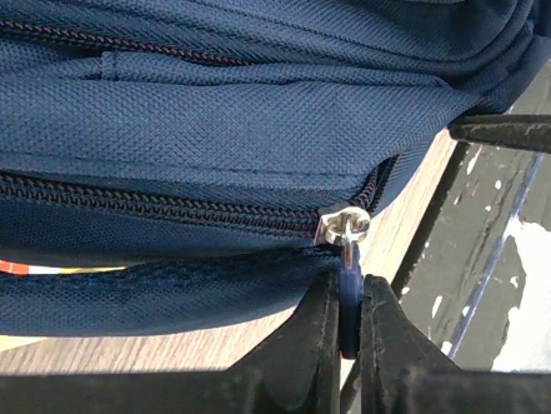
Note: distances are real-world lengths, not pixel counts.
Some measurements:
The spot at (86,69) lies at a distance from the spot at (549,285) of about 367mm.
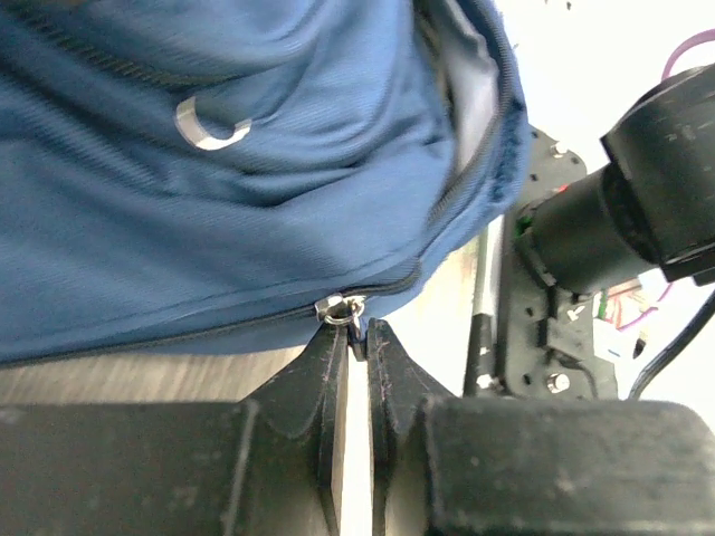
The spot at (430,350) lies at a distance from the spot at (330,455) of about 164mm.
